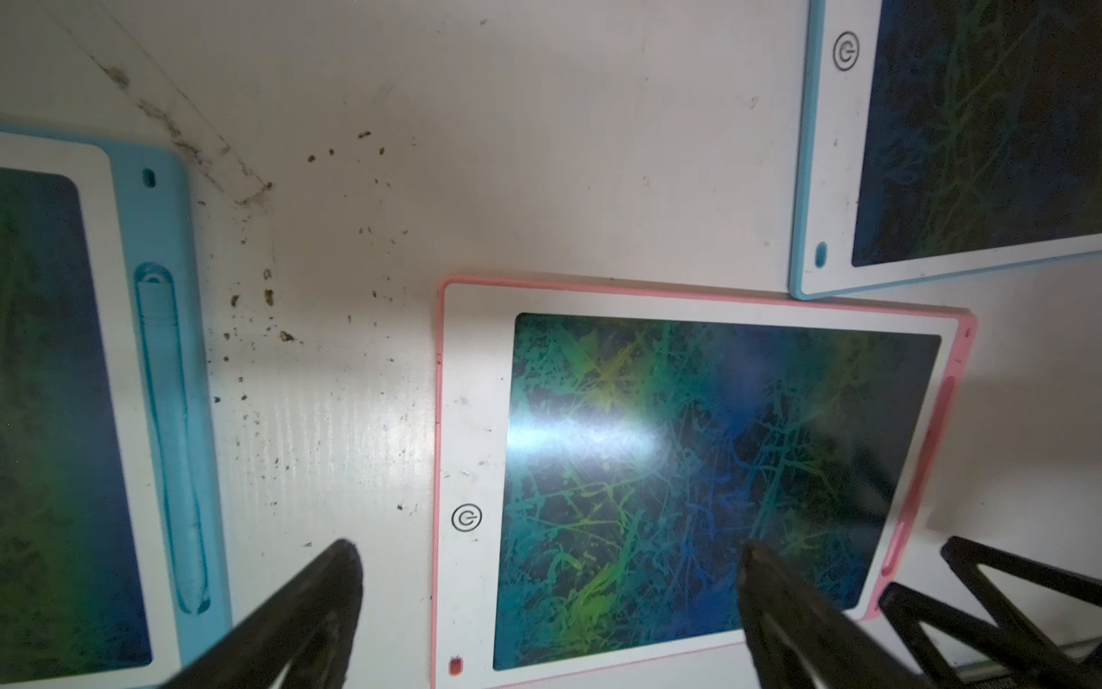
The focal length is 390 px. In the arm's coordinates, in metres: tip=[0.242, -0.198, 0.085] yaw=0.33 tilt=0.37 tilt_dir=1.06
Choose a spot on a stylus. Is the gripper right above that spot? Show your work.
Stylus: at (151, 276)
Going straight down, the gripper lands at: (500, 430)
Error right in the image ≈ -0.109 m
Error up in the image ≈ 0.064 m
Image right, in the arm's axes = (cos(yaw), sin(yaw)) = (cos(0.33), sin(0.33)) = (0.946, 0.324)
Image up, in the arm's axes = (-sin(yaw), cos(yaw)) = (-0.324, 0.946)
Move = error right * image right + error up * image up = -0.109 * (0.946, 0.324) + 0.064 * (-0.324, 0.946) = (-0.124, 0.025) m
Goal = tip + move = (0.242, -0.198) + (-0.124, 0.025) = (0.118, -0.173) m
Distance to move = sqrt((-0.124)^2 + 0.025^2) = 0.126 m
Lined up (within 0.02 m)? 0.126 >= 0.02, so no
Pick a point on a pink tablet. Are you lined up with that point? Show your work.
Pink tablet: at (656, 426)
Going straight down, the gripper lands at: (500, 430)
Error right in the image ≈ 0.073 m
Error up in the image ≈ -0.006 m
Image right, in the arm's axes = (cos(yaw), sin(yaw)) = (cos(0.33), sin(0.33)) = (0.946, 0.324)
Image up, in the arm's axes = (-sin(yaw), cos(yaw)) = (-0.324, 0.946)
Move = error right * image right + error up * image up = 0.073 * (0.946, 0.324) + (-0.006) * (-0.324, 0.946) = (0.071, 0.018) m
Goal = tip + move = (0.242, -0.198) + (0.071, 0.018) = (0.313, -0.180) m
Distance to move = sqrt(0.071^2 + 0.018^2) = 0.073 m
Lined up (within 0.02 m)? 0.073 >= 0.02, so no
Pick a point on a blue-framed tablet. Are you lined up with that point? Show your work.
Blue-framed tablet: at (112, 551)
Going straight down, the gripper lands at: (500, 430)
Error right in the image ≈ -0.140 m
Error up in the image ≈ -0.027 m
Image right, in the arm's axes = (cos(yaw), sin(yaw)) = (cos(0.33), sin(0.33)) = (0.946, 0.324)
Image up, in the arm's axes = (-sin(yaw), cos(yaw)) = (-0.324, 0.946)
Move = error right * image right + error up * image up = -0.140 * (0.946, 0.324) + (-0.027) * (-0.324, 0.946) = (-0.124, -0.071) m
Goal = tip + move = (0.242, -0.198) + (-0.124, -0.071) = (0.118, -0.269) m
Distance to move = sqrt((-0.124)^2 + (-0.071)^2) = 0.143 m
Lined up (within 0.02 m)? 0.143 >= 0.02, so no
